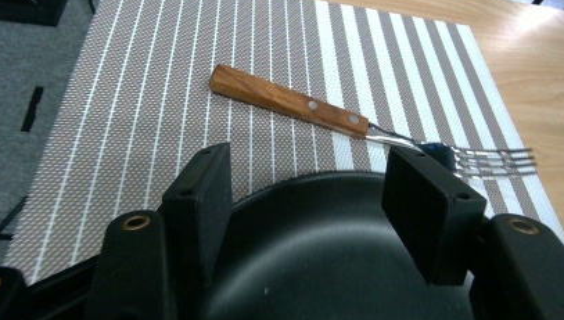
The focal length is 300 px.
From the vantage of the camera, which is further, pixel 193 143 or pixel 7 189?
pixel 7 189

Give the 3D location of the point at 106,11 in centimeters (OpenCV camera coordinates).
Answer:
(-11.6, -9.8, 19.5)

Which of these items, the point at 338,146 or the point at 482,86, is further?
the point at 482,86

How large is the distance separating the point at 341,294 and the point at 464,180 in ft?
0.382

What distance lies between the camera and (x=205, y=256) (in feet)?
0.252

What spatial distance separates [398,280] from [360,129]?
0.087 m

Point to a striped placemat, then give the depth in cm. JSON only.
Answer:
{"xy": [128, 96], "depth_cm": 17.0}

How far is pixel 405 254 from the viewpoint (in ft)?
0.494

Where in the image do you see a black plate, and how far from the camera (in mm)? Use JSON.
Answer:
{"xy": [334, 256], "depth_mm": 143}

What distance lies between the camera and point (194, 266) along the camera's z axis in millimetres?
75

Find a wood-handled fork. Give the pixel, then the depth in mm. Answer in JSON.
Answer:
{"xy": [293, 104], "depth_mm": 179}

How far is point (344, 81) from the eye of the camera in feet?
0.693

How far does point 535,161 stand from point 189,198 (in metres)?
0.251

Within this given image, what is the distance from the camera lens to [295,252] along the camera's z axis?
5.47 inches

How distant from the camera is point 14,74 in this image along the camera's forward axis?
0.820m

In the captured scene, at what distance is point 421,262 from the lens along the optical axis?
0.083m

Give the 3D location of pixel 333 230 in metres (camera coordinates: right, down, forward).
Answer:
(0.025, 0.034, 0.147)

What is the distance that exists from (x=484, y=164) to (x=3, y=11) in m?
1.266

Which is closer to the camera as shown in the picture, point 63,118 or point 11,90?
point 63,118

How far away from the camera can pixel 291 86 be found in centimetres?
19.9
